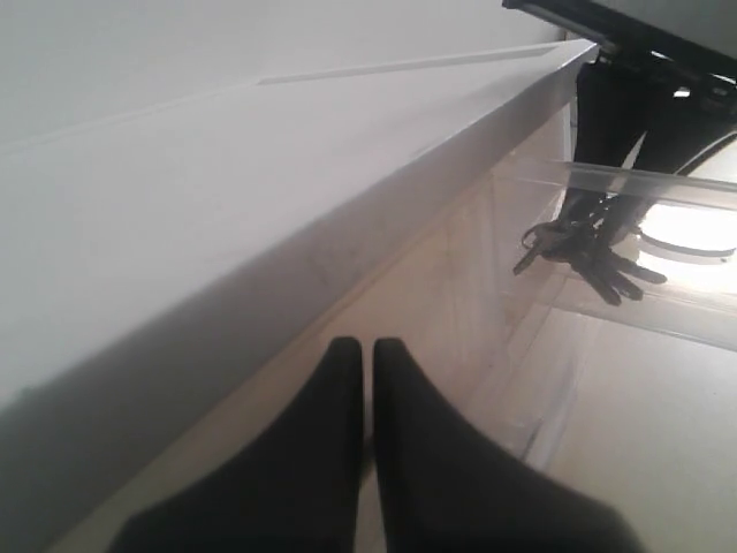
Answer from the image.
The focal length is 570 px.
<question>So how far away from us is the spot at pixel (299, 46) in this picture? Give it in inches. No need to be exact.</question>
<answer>About 17 inches</answer>
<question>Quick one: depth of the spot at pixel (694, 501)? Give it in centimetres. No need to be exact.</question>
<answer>About 31 centimetres</answer>
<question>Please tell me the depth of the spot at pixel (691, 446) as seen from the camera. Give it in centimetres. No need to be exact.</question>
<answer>About 35 centimetres</answer>
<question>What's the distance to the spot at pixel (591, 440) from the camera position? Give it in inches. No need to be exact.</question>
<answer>About 14 inches</answer>
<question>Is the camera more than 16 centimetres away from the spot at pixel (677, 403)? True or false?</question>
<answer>True</answer>
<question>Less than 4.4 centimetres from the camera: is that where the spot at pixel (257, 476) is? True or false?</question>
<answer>False</answer>
